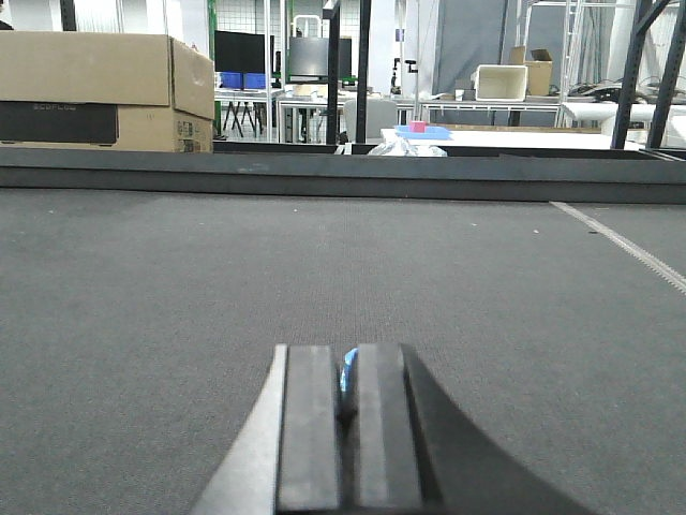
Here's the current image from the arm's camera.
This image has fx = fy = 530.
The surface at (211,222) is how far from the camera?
827 mm

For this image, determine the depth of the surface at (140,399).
381 mm

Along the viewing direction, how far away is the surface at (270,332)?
485 mm

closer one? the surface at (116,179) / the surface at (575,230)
The surface at (575,230)

